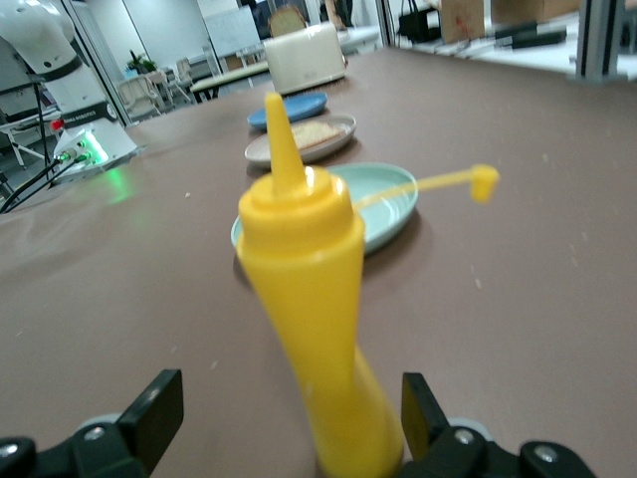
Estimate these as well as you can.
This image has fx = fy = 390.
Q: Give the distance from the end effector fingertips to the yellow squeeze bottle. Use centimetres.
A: 7.6
